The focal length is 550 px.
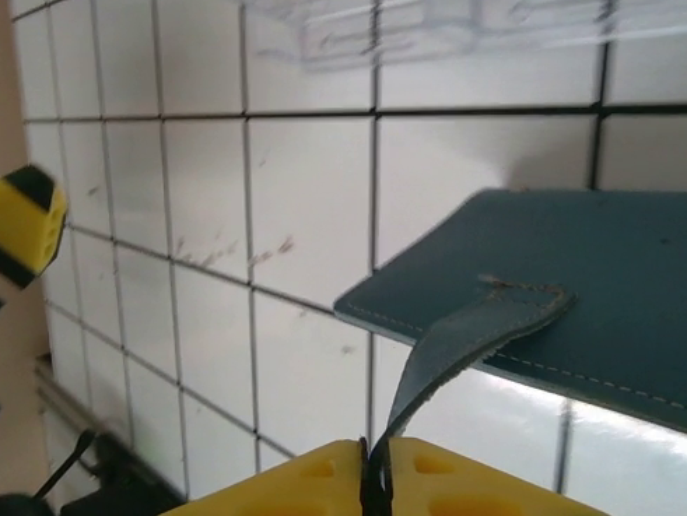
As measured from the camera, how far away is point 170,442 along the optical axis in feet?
1.519

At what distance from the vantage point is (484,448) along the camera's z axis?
23.1 centimetres

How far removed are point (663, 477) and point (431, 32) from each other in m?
0.183

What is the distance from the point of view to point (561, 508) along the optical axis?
64 mm

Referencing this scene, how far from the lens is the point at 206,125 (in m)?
0.348

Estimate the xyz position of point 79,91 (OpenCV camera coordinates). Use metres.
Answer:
(-0.228, -0.144, 0.485)

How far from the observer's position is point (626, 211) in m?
0.154

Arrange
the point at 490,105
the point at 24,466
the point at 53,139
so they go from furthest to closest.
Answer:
the point at 24,466
the point at 53,139
the point at 490,105

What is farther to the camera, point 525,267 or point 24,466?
point 24,466

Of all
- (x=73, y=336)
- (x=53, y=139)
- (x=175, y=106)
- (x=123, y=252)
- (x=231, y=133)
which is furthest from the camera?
(x=73, y=336)

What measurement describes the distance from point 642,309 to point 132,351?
458 mm

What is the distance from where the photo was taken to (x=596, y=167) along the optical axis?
0.181m

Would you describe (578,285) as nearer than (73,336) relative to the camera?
Yes

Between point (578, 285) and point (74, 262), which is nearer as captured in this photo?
point (578, 285)

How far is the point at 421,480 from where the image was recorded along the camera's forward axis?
0.072 metres

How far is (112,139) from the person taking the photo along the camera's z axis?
17.66 inches

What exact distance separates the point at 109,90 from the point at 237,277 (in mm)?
206

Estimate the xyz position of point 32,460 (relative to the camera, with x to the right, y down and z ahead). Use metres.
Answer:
(-0.413, 0.270, 0.742)

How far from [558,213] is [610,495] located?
0.108 metres

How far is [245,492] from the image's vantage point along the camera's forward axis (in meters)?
0.071

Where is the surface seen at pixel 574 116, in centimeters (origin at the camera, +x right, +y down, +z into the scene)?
(7.8, -4.8, 18.4)

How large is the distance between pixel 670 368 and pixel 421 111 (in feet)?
0.521

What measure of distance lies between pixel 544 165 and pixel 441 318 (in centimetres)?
9.4
